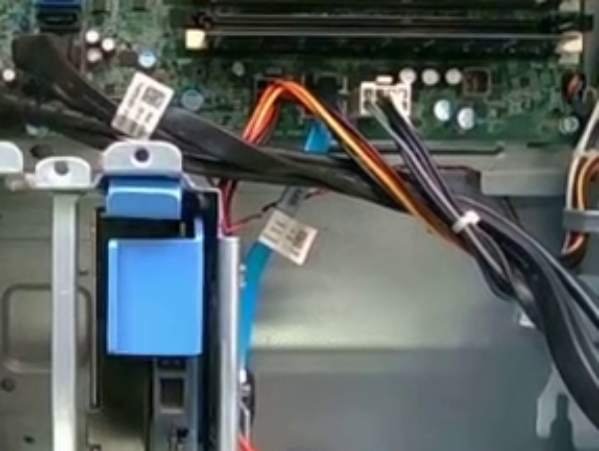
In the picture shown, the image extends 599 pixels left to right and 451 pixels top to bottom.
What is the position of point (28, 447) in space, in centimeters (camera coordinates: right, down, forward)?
(-11.2, 9.2, 32.8)

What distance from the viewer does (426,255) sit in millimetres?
355

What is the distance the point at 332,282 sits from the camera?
35.1 centimetres

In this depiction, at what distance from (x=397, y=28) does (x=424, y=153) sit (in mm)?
64

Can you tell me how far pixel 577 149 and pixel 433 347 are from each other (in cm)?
9.8

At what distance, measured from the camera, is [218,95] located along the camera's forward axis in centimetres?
32.2

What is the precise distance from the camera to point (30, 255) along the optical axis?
32.7 centimetres

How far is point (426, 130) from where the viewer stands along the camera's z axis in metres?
0.339

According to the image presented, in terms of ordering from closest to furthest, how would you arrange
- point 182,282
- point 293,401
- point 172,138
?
point 182,282 → point 172,138 → point 293,401

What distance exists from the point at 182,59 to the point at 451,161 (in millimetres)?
117

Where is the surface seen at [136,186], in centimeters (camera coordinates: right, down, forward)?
(-3.7, -0.9, 18.3)

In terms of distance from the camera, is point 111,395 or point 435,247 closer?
point 111,395

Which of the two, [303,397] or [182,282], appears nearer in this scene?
[182,282]

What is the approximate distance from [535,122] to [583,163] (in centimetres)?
2.8

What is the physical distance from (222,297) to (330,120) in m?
0.107

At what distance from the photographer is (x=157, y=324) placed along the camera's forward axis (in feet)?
0.601

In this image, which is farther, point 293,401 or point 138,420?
point 293,401

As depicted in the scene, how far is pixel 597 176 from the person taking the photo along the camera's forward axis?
1.055 feet

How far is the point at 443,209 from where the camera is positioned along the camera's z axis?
28.0cm

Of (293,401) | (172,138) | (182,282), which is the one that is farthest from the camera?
(293,401)

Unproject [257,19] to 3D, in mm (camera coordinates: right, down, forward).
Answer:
(-16, -78, 316)

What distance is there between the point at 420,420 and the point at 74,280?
213mm

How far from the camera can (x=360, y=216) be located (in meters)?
0.351
